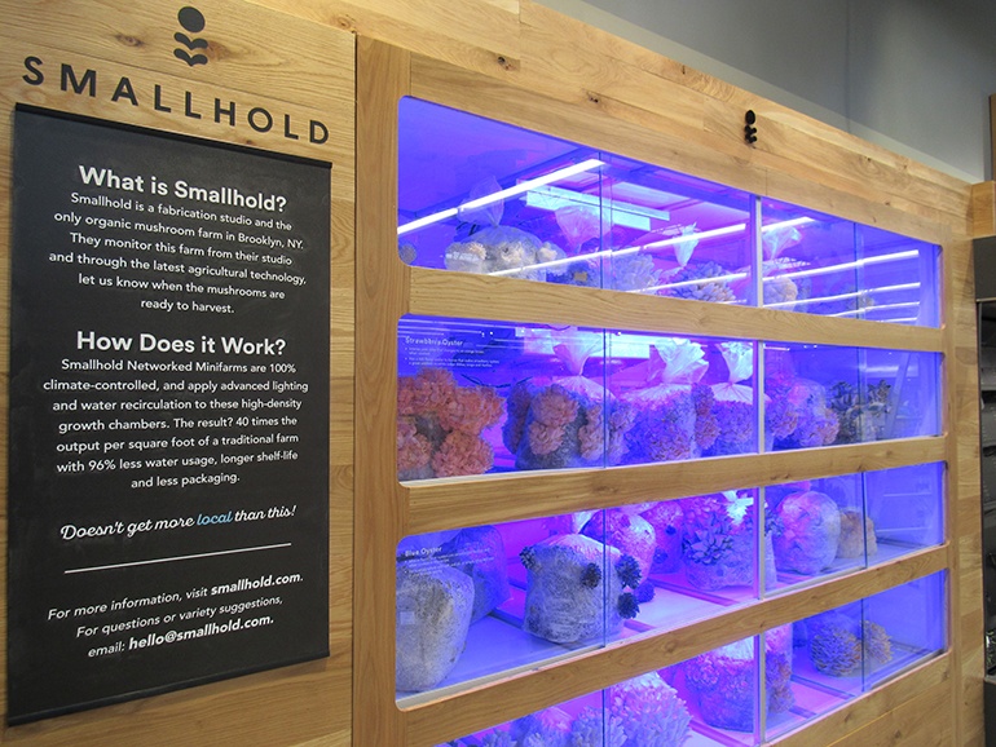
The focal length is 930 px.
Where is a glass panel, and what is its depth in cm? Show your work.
Position in the image: (502, 600)
Edge pixels: (396, 631), (618, 564)
Apparent size = sqrt((618 - 396)^2 + (631 - 564)^2) = 232 px
Physical size ≈ 61.5 cm
Depth = focal length * physical size / apparent size = 930 * 61.5 / 232 = 246.5 cm
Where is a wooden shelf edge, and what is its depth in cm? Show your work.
Position in the image: (643, 482)
Edge pixels: (406, 509), (946, 447)
Apparent size = sqrt((946 - 406)^2 + (509 - 447)^2) = 544 px
Physical size ≈ 145.5 cm
Depth = focal length * physical size / apparent size = 930 * 145.5 / 544 = 248.7 cm
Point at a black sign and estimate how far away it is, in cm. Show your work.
Position in the image: (163, 412)
Edge pixels: (153, 692), (168, 138)
Apparent size = sqrt((168 - 153)^2 + (692 - 138)^2) = 554 px
Physical size ≈ 109.5 cm
Depth = focal length * physical size / apparent size = 930 * 109.5 / 554 = 183.8 cm
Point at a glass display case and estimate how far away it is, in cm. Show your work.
Position in the image: (640, 568)
Edge pixels: (396, 630), (939, 502)
Apparent size = sqrt((939 - 396)^2 + (630 - 502)^2) = 558 px
Physical size ≈ 159.1 cm
Depth = focal length * physical size / apparent size = 930 * 159.1 / 558 = 265.2 cm
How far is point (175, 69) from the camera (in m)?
1.849
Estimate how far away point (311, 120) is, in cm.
200.1
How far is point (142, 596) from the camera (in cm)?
180.8
